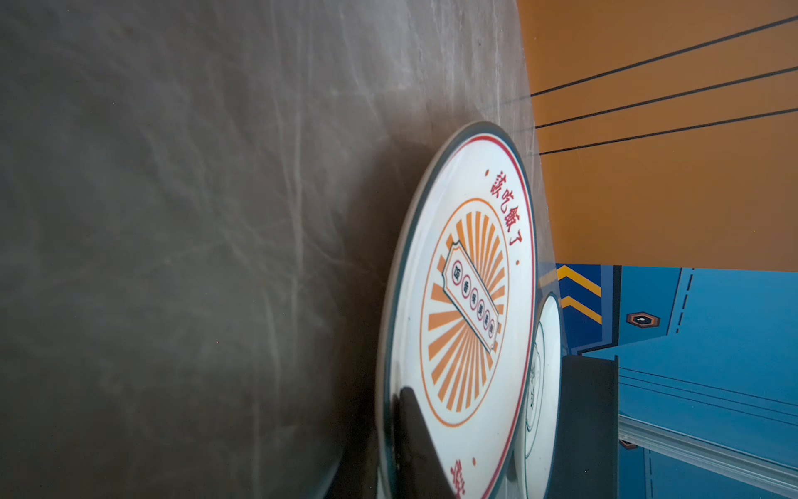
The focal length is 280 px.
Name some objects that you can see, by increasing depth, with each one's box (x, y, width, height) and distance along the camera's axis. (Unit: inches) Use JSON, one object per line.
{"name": "white round plate", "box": [376, 122, 160, 376], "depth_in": 5.4}
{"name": "white round plate", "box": [516, 294, 46, 205], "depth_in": 11.5}

